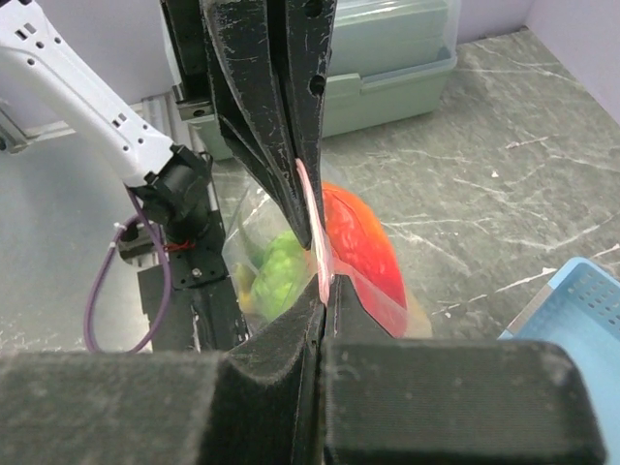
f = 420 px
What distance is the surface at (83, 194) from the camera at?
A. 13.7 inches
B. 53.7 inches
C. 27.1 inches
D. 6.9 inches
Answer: C
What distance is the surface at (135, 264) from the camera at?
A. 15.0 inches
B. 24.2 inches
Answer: B
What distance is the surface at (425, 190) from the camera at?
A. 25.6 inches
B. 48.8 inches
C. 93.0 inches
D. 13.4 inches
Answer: A
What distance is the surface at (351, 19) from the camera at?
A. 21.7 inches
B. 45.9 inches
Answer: A
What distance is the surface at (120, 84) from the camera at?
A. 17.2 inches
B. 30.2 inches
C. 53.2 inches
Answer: B
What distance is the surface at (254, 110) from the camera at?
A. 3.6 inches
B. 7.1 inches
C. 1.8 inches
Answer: B
